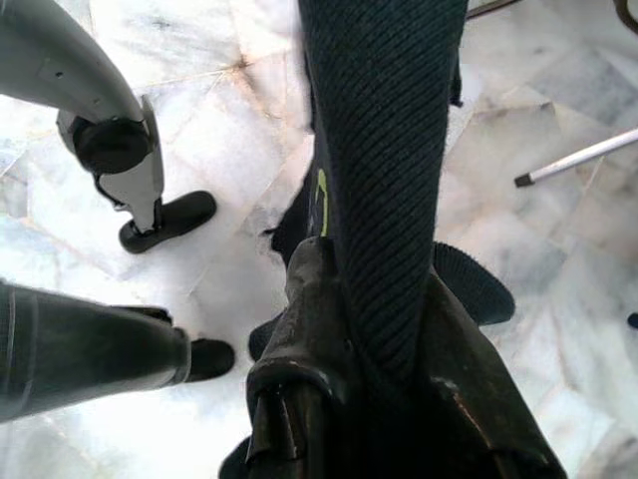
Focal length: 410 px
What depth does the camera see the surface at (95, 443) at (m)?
0.672 m
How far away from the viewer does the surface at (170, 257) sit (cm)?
75.4 cm
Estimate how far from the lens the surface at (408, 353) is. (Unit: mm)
58 mm
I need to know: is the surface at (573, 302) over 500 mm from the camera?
yes
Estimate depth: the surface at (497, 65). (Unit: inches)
37.2 in
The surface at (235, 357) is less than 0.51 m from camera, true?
no
